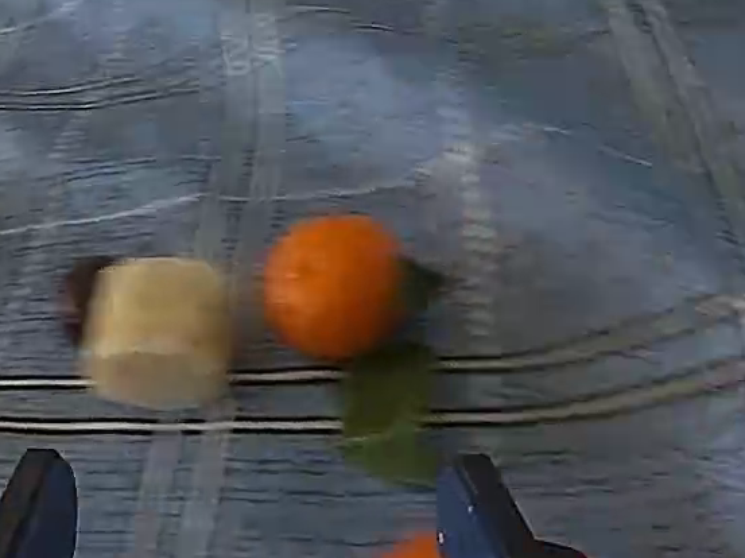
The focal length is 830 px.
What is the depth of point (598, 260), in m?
0.205
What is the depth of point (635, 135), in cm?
23.7
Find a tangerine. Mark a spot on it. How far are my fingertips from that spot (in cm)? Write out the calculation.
Where the fingertips would meet: pixel (259, 481), depth: about 12.9 cm
Tangerine: pixel (334, 275), depth: about 20.3 cm
Forward = object depth - fingertip depth = 20.3 - 12.9 = 7.4 cm
Right of the fingertips: about 1.9 cm
Down from the fingertips: about -3.1 cm
Distance = sqrt(forward^2 + right^2 + down^2) = sqrt(7.4^2 + 1.9^2 + (-3.1)^2) = 8.2 cm
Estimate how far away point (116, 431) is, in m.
0.228
